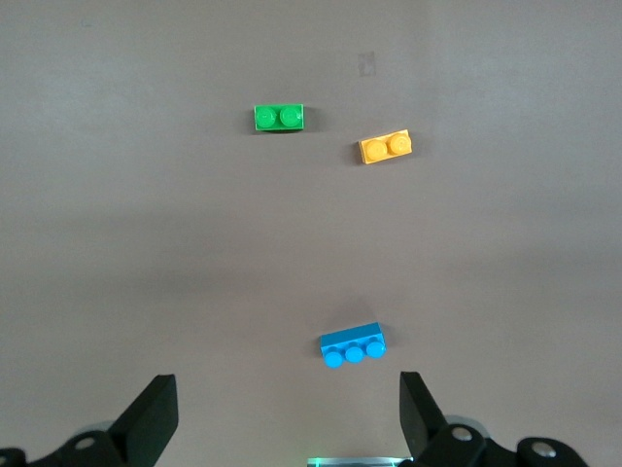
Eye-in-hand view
[request] Next target the yellow block near <381, 148>: what gripper-frame move gets the fingertips there?
(1) right: 9.7 cm, down: 14.8 cm and forward: 33.5 cm (2) left: 9.7 cm, up: 14.8 cm and forward: 33.5 cm (3) right: 9.7 cm, up: 14.8 cm and forward: 33.5 cm (4) left: 9.7 cm, down: 14.8 cm and forward: 33.5 cm
[reply] 3
[request] sideways + vertical offset from gripper axis to the green brick near <273, 117>
(1) right: 4.1 cm and up: 18.5 cm (2) right: 4.1 cm and down: 18.5 cm (3) left: 4.1 cm and down: 18.5 cm (4) left: 4.1 cm and up: 18.5 cm
[reply] 4
[request] How far ahead, along the approach direction, is the green brick near <273, 117> from the gripper fingers?
(1) 52.4 cm (2) 32.4 cm
[reply] 2
